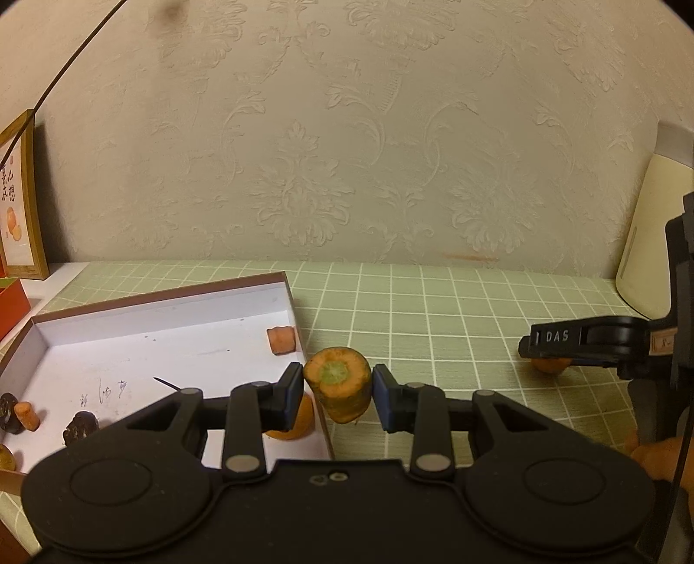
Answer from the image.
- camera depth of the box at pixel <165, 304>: 29.7 centimetres
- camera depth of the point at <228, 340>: 29.6 centimetres
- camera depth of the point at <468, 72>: 30.0 centimetres
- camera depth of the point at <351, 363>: 14.5 centimetres
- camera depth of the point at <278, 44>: 30.6 centimetres
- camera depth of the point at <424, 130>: 34.8 centimetres
